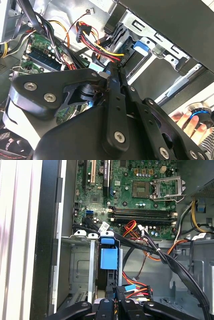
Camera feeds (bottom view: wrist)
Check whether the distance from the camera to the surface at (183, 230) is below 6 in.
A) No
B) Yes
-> A)
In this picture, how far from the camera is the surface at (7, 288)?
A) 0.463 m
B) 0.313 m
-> B)
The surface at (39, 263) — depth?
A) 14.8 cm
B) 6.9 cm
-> A)
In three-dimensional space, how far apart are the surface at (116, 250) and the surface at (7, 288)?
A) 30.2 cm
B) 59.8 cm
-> A)
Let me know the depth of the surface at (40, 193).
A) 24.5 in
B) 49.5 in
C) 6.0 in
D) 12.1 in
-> C)
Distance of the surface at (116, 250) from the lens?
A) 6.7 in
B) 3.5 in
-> A)
